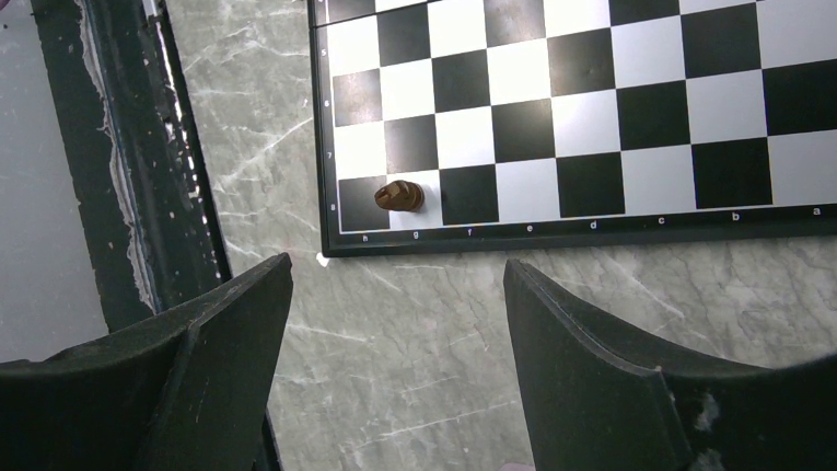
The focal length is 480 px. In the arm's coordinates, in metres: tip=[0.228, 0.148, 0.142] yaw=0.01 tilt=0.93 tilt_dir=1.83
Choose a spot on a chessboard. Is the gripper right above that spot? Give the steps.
Chessboard: pixel (608, 96)
Going straight down, the gripper lands at: (472, 247)
Offset right in the picture ≈ 0.071 m
Offset up in the picture ≈ 0.076 m
Picture right, in the arm's axes = (cos(yaw), sin(yaw)) = (cos(0.01), sin(0.01)) = (1.000, 0.010)
Picture up, in the arm's axes = (-sin(yaw), cos(yaw)) = (-0.010, 1.000)
Move = offset right · picture right + offset up · picture up = 0.071 · (1.000, 0.010) + 0.076 · (-0.010, 1.000) = (0.070, 0.077) m
New position = tip + move = (0.228, 0.148) + (0.070, 0.077) = (0.298, 0.225) m
Length of the move = √(0.070² + 0.077²) = 0.104 m
Lined up (within 0.02 m)? 0.104 ≥ 0.02, so no
